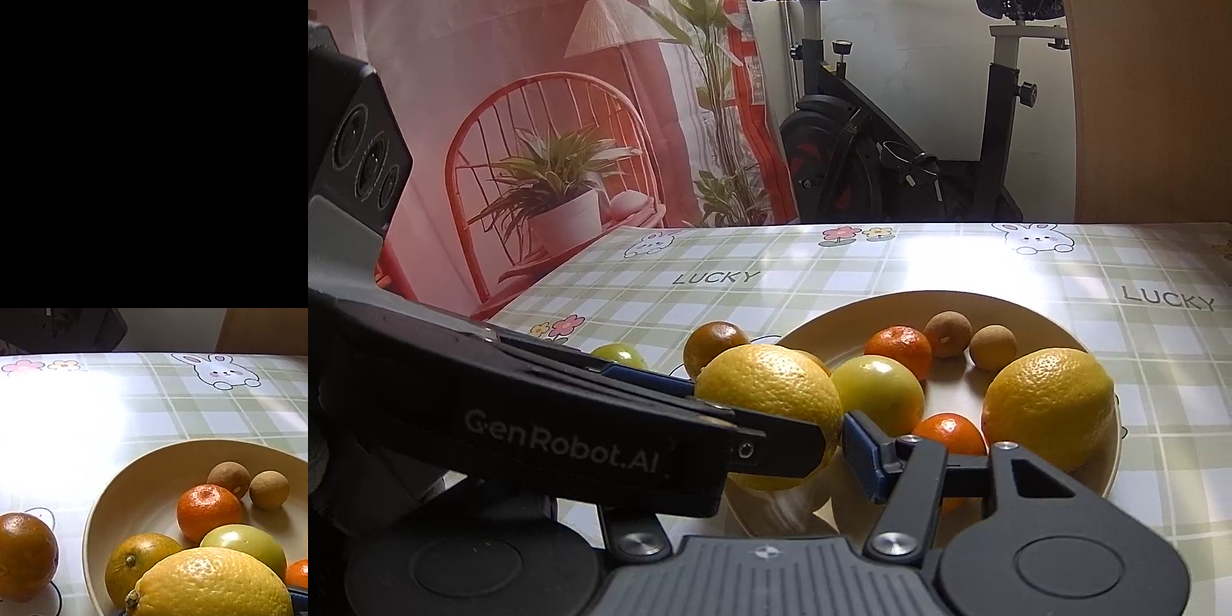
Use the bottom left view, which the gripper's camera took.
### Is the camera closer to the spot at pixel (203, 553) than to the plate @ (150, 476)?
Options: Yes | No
Yes

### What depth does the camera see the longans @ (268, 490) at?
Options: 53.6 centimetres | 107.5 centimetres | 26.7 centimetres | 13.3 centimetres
26.7 centimetres

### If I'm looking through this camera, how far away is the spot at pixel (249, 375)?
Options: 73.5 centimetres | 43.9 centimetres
43.9 centimetres

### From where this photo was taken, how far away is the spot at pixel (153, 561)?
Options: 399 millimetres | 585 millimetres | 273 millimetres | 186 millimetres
186 millimetres

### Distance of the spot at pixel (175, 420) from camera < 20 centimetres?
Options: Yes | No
No

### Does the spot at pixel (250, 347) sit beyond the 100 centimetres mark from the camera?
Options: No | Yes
No

